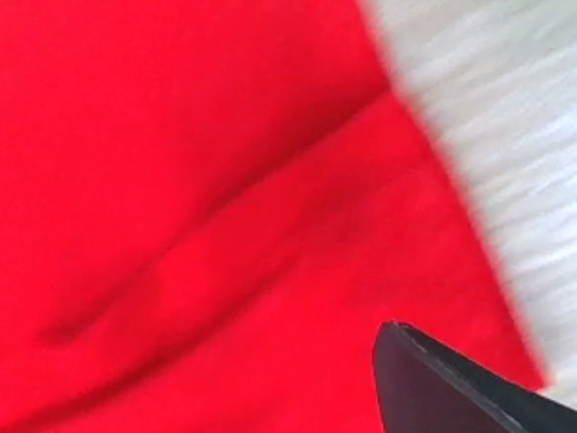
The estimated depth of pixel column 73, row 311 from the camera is 301 mm.
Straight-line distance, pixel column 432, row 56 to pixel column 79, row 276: 158 mm.
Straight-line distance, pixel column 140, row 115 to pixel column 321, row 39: 74 mm.
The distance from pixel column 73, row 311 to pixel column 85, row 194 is 49 mm.
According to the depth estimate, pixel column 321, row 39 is 272 mm from the camera.
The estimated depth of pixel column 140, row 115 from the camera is 288 mm.
